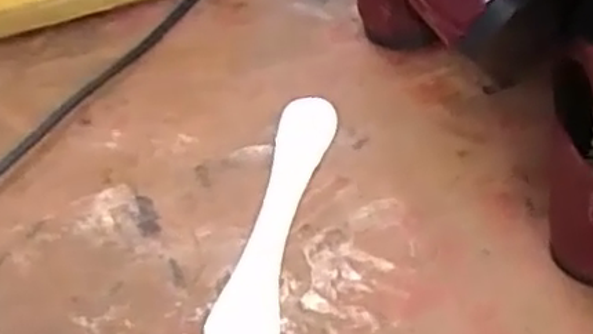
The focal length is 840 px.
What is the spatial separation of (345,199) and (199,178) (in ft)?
0.255

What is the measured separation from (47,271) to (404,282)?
0.173 m

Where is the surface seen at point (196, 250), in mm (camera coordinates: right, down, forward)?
(-49, 41, 414)

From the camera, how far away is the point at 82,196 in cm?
44.0

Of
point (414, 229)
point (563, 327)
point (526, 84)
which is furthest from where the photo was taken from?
point (526, 84)

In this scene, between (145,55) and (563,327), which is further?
(145,55)

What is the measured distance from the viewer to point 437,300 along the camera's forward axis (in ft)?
1.278

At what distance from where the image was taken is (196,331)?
0.388 meters

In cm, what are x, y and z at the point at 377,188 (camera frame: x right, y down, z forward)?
(4.1, 1.1, 42.8)

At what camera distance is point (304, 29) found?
490 mm

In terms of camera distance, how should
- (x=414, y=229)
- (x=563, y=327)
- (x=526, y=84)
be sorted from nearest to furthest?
(x=563, y=327)
(x=414, y=229)
(x=526, y=84)

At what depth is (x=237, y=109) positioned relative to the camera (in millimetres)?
462

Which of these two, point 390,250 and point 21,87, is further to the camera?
point 21,87

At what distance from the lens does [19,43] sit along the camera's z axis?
19.75 inches

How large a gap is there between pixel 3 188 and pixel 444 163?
228 mm

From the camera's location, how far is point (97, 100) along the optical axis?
0.471 meters

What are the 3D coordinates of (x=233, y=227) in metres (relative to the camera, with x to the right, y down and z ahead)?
(-0.031, 0.030, 0.420)

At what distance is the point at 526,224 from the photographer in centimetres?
40.2

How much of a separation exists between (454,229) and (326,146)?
8.3cm

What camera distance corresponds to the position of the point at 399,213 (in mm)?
417

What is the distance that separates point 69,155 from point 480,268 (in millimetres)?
222

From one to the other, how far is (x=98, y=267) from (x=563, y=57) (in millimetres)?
263

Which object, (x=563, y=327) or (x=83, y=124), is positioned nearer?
(x=563, y=327)
